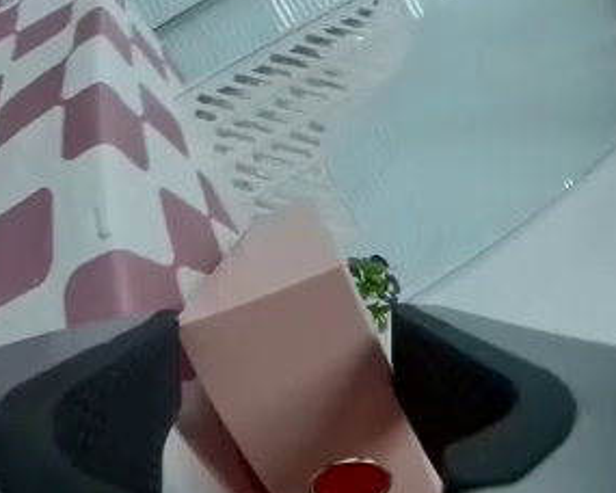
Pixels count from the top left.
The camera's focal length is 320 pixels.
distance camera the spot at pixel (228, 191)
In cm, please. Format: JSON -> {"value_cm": 36.1}
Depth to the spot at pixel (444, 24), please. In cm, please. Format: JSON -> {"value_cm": 78.5}
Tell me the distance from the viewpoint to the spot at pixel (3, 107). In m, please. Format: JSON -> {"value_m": 0.190}
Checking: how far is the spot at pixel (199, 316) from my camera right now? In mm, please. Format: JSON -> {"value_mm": 109}
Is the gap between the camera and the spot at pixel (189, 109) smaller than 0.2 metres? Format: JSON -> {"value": false}
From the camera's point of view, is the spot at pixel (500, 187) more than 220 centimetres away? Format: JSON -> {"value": false}
